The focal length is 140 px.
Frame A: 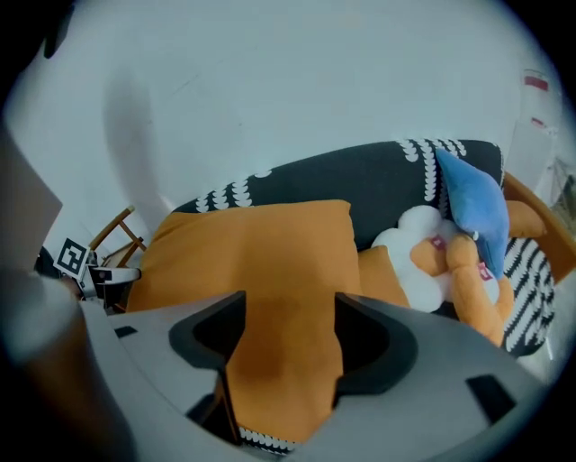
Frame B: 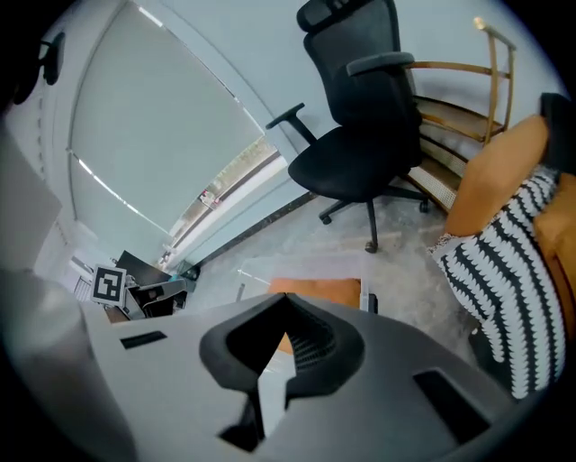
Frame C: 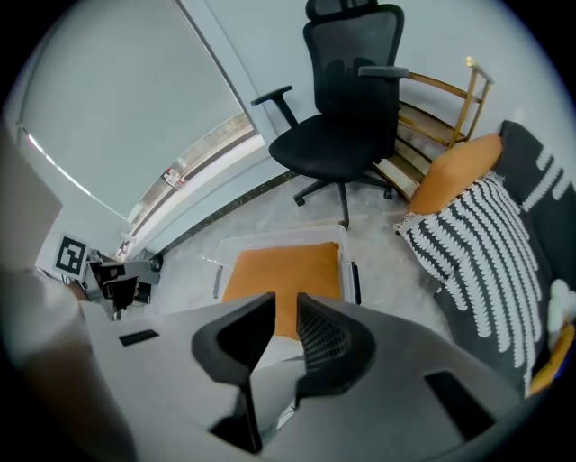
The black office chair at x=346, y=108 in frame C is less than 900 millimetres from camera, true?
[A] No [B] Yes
[B] Yes
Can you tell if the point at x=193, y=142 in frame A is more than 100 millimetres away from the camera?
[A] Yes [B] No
[A] Yes
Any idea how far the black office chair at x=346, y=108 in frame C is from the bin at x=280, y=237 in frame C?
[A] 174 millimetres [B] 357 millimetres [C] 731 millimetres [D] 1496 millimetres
[C] 731 millimetres
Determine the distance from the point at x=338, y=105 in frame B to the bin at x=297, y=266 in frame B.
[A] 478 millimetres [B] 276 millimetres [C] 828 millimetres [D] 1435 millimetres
[C] 828 millimetres
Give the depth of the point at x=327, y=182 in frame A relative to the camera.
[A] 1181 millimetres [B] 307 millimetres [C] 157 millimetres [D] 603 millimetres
[B] 307 millimetres
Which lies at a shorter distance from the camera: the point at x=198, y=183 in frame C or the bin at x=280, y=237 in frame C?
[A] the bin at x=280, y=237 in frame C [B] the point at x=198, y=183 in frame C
[A] the bin at x=280, y=237 in frame C
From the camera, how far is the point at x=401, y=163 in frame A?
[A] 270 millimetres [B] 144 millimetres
[A] 270 millimetres
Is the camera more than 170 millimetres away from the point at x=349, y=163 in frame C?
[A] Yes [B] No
[A] Yes
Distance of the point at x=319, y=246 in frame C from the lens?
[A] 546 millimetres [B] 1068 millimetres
[A] 546 millimetres
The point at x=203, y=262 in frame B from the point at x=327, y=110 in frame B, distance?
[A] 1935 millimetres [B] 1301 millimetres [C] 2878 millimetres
[A] 1935 millimetres
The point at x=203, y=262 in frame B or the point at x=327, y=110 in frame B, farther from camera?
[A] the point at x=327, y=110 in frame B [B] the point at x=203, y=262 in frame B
[B] the point at x=203, y=262 in frame B
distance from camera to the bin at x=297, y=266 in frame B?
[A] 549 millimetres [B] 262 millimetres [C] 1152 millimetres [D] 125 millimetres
[A] 549 millimetres
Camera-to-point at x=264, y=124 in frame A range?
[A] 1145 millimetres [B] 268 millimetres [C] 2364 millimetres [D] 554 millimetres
[B] 268 millimetres
